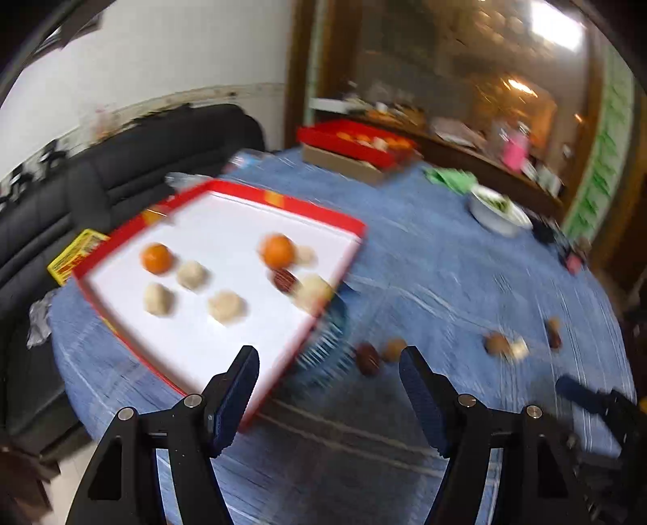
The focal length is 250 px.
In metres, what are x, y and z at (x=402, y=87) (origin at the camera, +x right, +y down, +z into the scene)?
(0.373, -0.972, 0.877)

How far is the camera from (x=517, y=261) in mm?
343

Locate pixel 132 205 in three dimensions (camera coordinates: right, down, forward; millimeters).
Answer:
(-814, -344, 774)

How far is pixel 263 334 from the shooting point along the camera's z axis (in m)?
0.197

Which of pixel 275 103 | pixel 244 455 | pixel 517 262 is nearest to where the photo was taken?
pixel 244 455

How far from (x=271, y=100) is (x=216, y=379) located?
1.771 metres

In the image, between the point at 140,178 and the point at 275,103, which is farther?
the point at 275,103

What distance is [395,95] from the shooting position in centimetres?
92.7

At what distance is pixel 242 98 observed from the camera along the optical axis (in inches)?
44.50

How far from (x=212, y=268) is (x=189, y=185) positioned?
0.787 meters

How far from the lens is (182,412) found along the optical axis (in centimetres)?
6.4

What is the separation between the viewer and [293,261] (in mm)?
242

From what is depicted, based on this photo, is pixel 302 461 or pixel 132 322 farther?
pixel 132 322

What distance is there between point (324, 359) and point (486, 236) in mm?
384

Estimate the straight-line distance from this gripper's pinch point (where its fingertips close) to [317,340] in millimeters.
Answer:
74

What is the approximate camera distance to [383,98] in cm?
93.0

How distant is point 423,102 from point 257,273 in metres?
1.177

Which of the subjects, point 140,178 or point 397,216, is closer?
point 397,216

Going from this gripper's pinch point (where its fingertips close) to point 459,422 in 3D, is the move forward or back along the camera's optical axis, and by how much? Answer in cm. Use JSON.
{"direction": "back", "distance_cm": 6.7}

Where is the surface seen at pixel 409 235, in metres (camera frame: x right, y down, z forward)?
(0.122, -0.074, 0.342)

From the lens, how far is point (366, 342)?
0.206m

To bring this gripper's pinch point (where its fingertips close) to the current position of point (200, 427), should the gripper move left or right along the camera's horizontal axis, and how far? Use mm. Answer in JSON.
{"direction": "left", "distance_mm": 40}

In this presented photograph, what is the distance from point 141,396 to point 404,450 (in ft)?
0.646

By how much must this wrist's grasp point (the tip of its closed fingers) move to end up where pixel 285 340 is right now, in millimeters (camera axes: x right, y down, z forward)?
(-32, 8, 66)

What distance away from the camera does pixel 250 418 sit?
142 mm

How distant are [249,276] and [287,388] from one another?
119mm

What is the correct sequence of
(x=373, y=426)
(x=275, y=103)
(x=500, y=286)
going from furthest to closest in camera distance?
(x=275, y=103), (x=500, y=286), (x=373, y=426)
